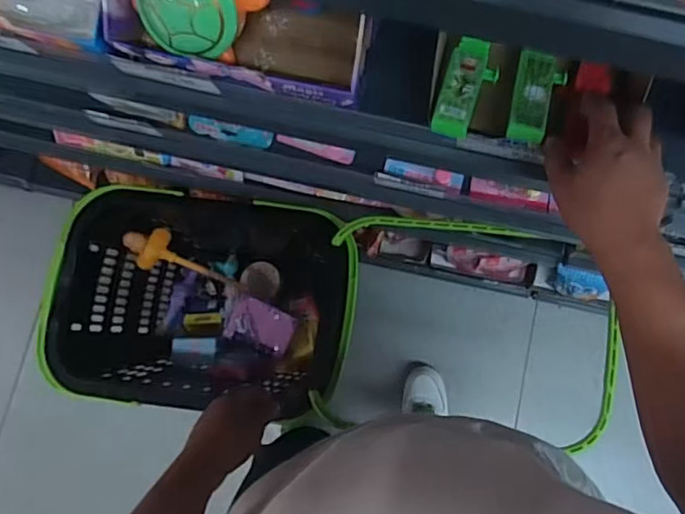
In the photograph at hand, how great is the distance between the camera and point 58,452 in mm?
1448

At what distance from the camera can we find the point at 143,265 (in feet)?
3.972

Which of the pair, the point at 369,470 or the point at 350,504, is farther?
the point at 369,470

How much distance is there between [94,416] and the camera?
147.5 centimetres

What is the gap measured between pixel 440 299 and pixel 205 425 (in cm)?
87.2

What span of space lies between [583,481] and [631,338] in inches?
6.97

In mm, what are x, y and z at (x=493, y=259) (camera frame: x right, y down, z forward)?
(305, 5, 1092)

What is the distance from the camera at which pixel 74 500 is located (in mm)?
1445

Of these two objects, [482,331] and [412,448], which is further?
[482,331]

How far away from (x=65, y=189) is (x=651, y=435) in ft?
4.355

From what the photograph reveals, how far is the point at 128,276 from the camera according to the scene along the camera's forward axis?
121.7 centimetres

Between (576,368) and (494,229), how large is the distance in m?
0.522

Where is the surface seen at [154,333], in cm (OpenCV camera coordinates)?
(-39.0, 16.3, 128.9)

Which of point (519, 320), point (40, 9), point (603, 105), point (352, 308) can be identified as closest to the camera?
point (603, 105)

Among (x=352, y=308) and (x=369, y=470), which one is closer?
(x=369, y=470)

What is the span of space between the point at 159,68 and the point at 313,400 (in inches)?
23.30

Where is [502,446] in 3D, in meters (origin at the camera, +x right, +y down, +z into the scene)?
(0.118, 0.138, 0.401)

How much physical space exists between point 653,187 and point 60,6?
59.7cm

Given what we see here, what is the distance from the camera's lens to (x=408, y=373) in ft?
4.311

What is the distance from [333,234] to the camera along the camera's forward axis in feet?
3.229

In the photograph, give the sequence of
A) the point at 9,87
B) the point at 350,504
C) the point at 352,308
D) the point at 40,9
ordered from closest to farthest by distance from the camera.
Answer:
the point at 350,504
the point at 40,9
the point at 9,87
the point at 352,308

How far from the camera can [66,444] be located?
1.456m

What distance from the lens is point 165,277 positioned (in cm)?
132.0
